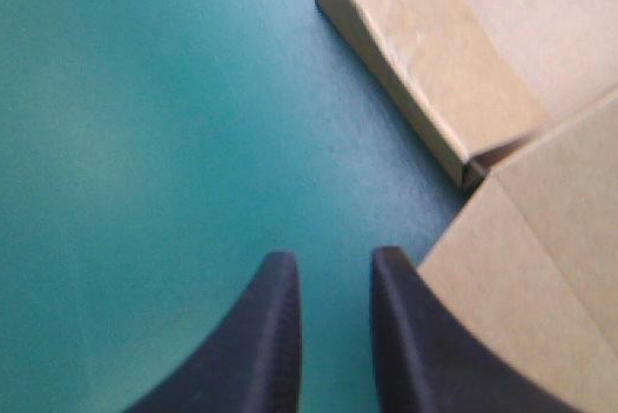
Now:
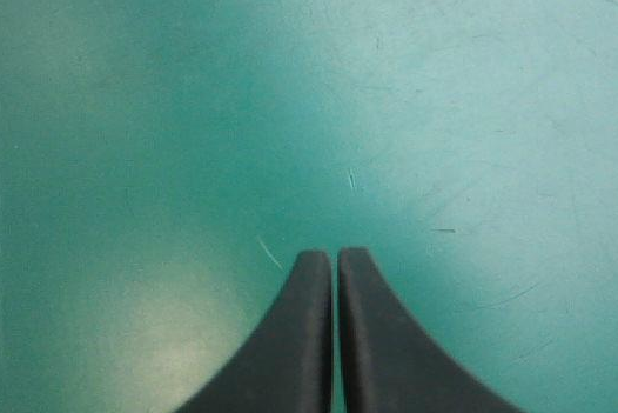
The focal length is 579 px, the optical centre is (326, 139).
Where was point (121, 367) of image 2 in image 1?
out of view
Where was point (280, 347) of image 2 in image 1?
on the gripper
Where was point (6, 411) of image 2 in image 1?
out of view
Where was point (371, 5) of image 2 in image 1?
hidden
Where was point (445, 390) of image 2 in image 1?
on the gripper
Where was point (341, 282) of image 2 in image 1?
on the gripper
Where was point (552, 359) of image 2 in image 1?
out of view
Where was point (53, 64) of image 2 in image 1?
[138, 314]
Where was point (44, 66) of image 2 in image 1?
[130, 316]
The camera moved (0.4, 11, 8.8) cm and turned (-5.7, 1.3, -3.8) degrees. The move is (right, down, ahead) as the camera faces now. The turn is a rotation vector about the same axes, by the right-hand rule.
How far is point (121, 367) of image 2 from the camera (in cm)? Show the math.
In image 1: out of view, so can't triangulate
Estimated depth ≈ 28.6 cm
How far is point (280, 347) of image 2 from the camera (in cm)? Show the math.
In image 1: it moves with the camera, so can't triangulate
Estimated depth ≈ 8.1 cm
